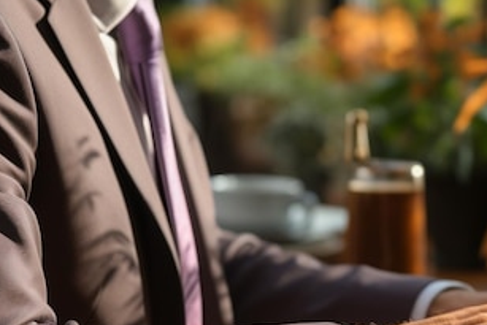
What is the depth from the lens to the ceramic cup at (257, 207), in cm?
221.7
